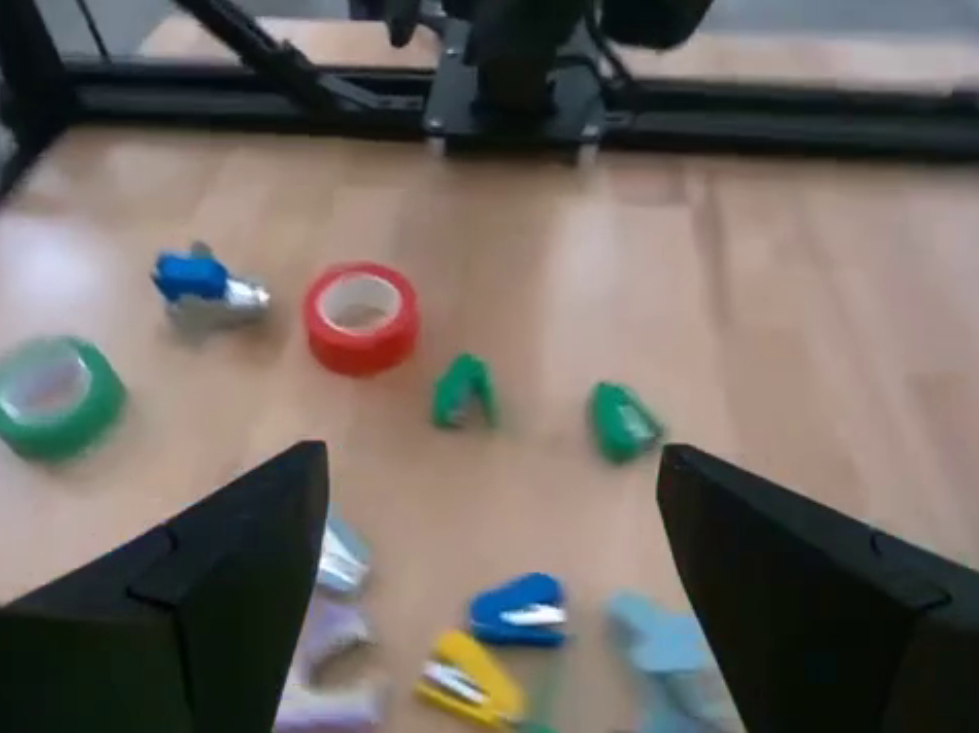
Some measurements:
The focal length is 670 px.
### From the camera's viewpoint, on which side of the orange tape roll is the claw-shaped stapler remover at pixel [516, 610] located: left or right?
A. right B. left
A. right

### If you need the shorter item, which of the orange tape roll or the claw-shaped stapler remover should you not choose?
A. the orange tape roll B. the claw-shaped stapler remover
A. the orange tape roll

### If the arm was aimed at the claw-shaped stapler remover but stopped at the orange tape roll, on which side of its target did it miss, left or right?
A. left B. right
A. left

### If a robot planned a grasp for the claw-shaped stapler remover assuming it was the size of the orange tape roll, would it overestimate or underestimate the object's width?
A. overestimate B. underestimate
A. overestimate

